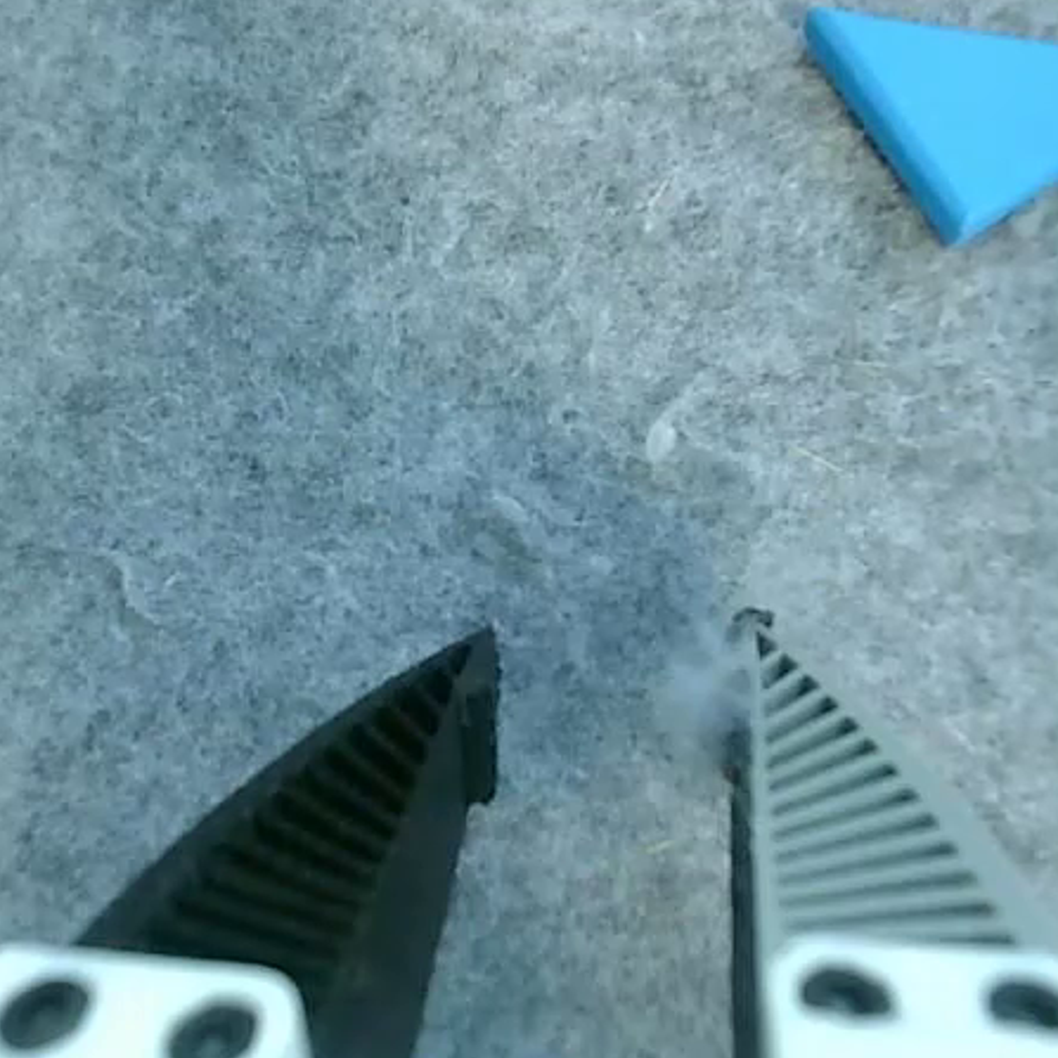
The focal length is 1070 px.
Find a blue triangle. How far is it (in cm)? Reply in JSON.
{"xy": [983, 119], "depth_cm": 12.7}
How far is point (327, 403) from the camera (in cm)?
14.3
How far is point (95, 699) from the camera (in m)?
0.142
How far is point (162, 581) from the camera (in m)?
0.143
